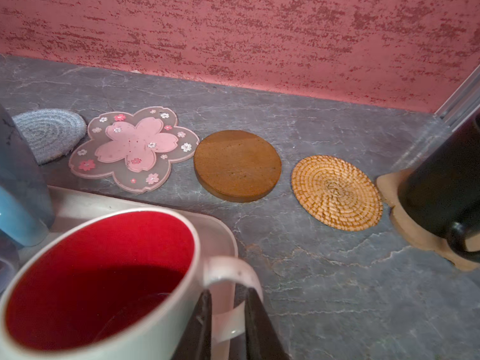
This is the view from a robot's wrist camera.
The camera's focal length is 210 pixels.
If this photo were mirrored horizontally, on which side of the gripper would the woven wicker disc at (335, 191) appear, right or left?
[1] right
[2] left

[2] left

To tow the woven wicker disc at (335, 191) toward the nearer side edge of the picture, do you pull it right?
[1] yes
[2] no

[1] yes

